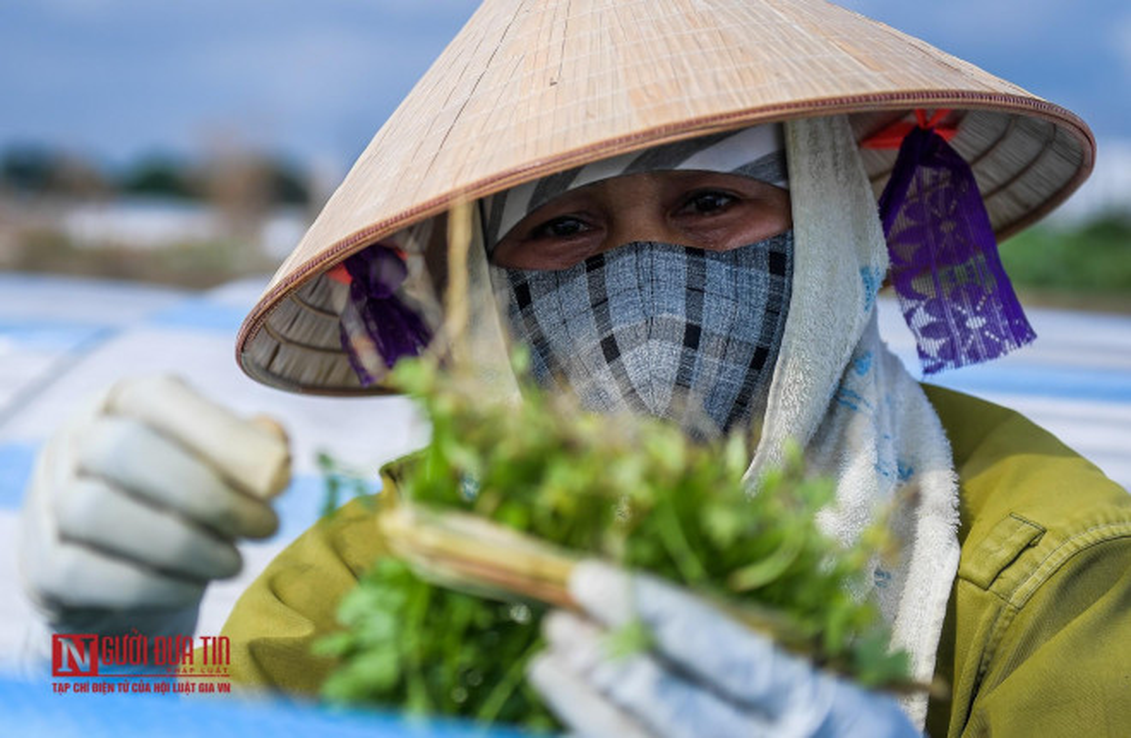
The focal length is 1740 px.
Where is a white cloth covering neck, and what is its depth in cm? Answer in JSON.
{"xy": [861, 394], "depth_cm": 91.9}
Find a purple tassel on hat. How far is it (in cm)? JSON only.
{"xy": [948, 257], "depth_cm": 99.7}
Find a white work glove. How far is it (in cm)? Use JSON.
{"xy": [146, 505], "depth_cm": 73.3}
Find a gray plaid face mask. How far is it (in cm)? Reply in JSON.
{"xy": [660, 331], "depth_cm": 88.5}
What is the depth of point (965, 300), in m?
0.997
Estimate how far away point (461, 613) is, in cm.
62.0
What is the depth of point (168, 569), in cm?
73.8
